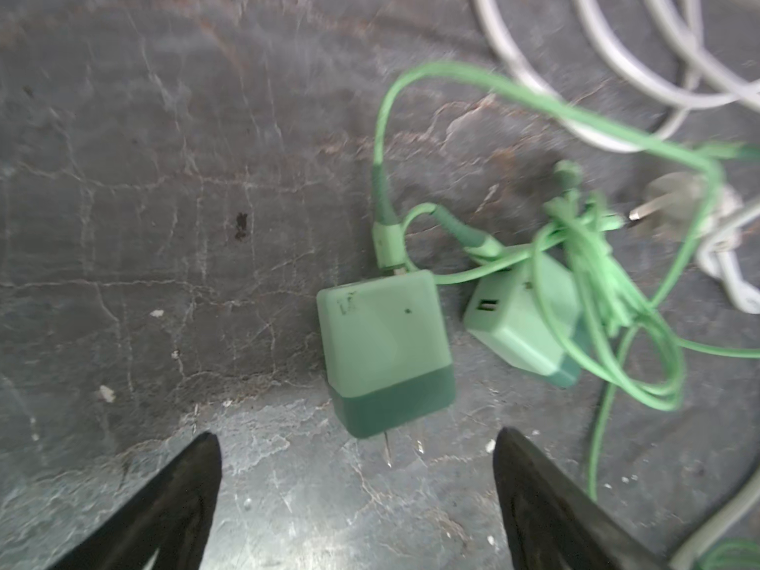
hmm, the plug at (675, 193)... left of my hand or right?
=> Right.
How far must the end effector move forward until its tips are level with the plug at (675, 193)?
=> 0.103 m.
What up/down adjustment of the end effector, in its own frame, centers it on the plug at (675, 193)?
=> Up 0.042 m.
